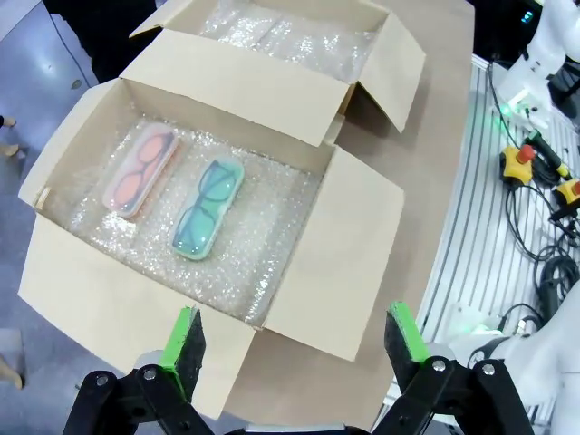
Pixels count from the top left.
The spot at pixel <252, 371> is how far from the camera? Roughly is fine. about 0.41 meters
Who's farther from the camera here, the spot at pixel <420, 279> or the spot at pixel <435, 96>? the spot at pixel <435, 96>
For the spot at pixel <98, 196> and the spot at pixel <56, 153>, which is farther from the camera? the spot at pixel <98, 196>
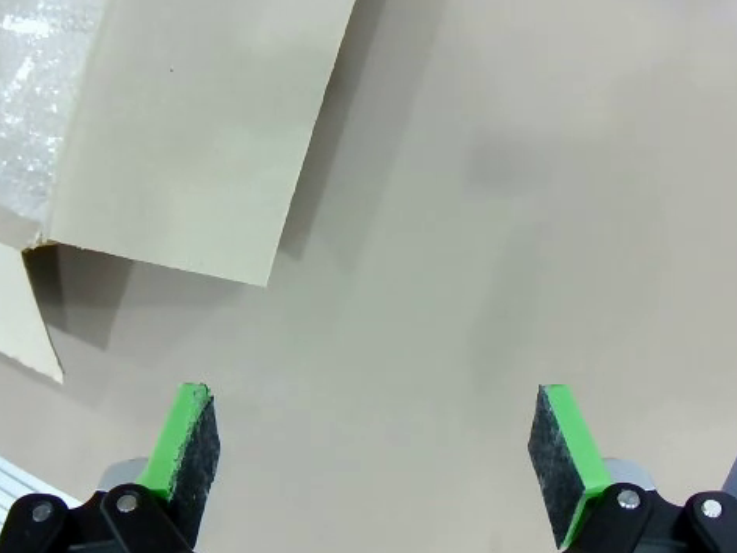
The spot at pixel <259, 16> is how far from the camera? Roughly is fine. about 0.27 meters
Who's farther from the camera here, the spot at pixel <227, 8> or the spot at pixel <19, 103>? the spot at pixel <19, 103>
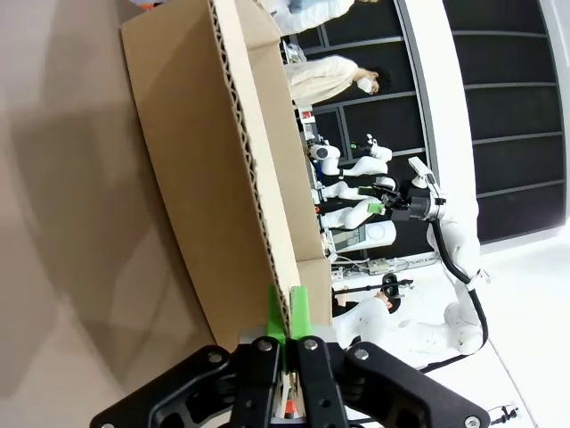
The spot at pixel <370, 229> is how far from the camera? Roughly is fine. about 4.07 meters
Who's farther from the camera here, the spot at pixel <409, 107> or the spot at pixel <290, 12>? the spot at pixel <409, 107>
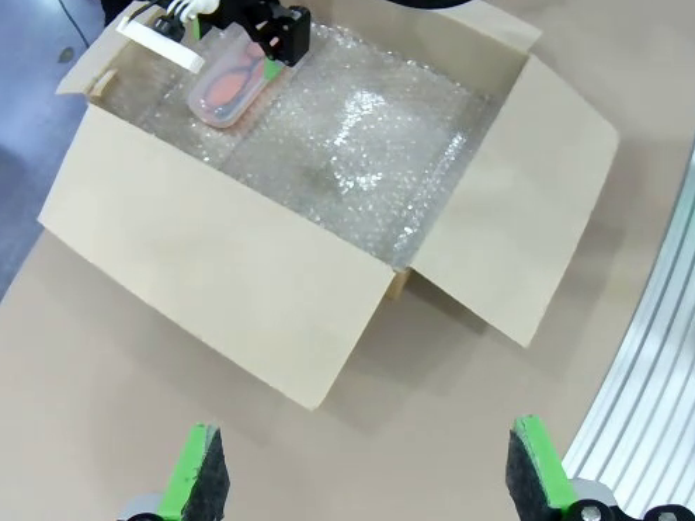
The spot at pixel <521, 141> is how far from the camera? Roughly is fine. about 0.41 meters
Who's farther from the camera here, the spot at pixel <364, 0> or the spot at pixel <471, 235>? the spot at pixel <364, 0>
